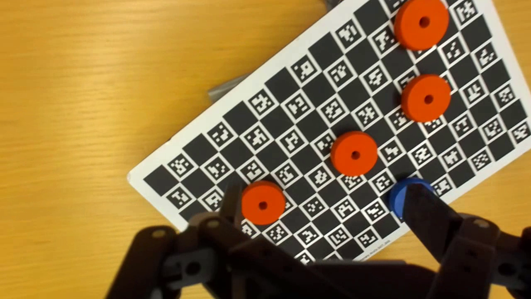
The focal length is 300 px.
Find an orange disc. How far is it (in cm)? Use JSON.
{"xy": [423, 17], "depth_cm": 21.4}
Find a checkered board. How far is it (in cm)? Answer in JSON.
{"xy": [321, 92], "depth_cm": 23.1}
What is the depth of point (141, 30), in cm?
22.8
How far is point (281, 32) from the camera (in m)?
0.235
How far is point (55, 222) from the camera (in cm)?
26.3
